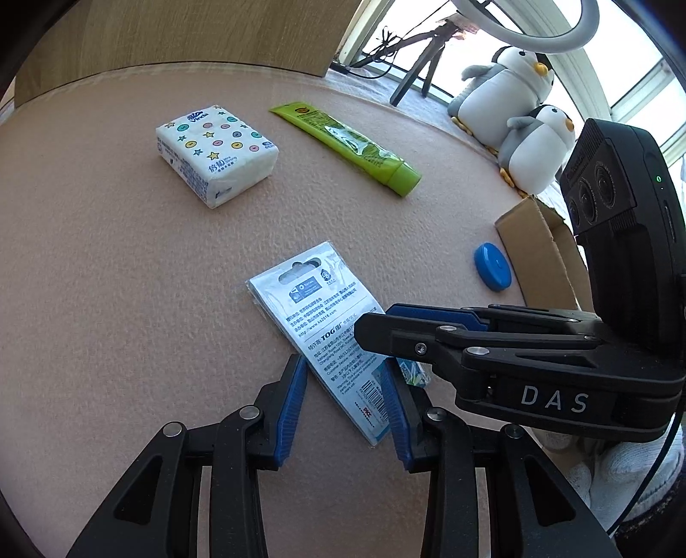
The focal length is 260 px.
The z-distance from the camera to the printed card at <325, 326> is 13 cm.
The distance separating the penguin toys at <514, 112> and the printed card at <325, 326> is roughly 55 cm.
Looking through the camera, the penguin toys at <514, 112> is about 34 cm away.
The surface at <130, 369> sits 9 cm from the camera.
Seen from the camera, the surface at <491, 181> lies at a depth of 35 cm.
Checking the surface at <218, 128> against the surface at <327, 206>, the farther from the camera turns out to be the surface at <327, 206>.
Checking the surface at <340, 234> against the surface at <494, 447>, the one with less depth is the surface at <494, 447>.
From the lens, the surface at <466, 222> is about 25 cm away.
